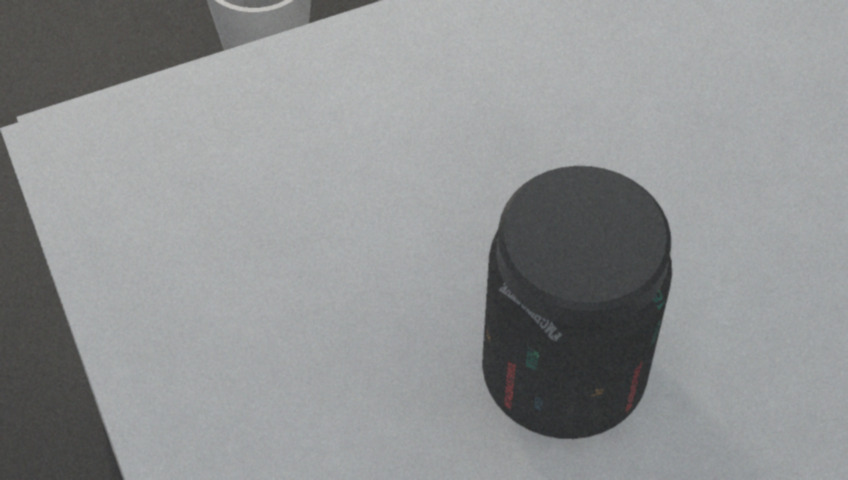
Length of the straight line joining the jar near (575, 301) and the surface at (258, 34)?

Around 498 millimetres

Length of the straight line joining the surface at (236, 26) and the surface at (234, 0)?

Around 57 millimetres

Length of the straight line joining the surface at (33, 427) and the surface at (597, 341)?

Around 465 millimetres

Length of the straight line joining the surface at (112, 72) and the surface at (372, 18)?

Around 371 millimetres

